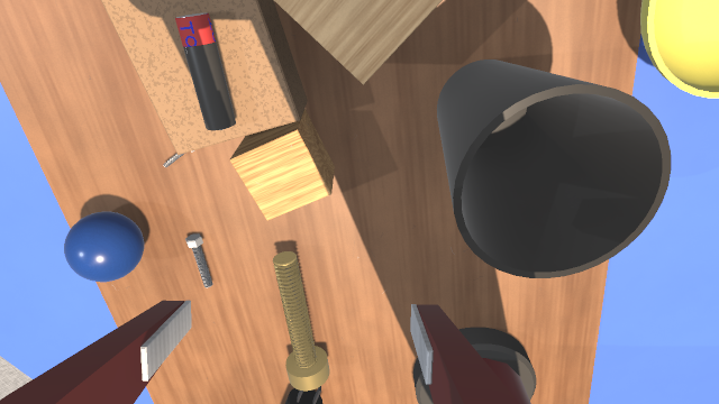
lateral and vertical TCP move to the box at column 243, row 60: Left by 3.6 cm, up by 8.5 cm.
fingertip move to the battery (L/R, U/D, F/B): Left by 5.0 cm, up by 7.9 cm, forward by 8.4 cm.
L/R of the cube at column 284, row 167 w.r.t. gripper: Left.
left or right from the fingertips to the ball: Left.
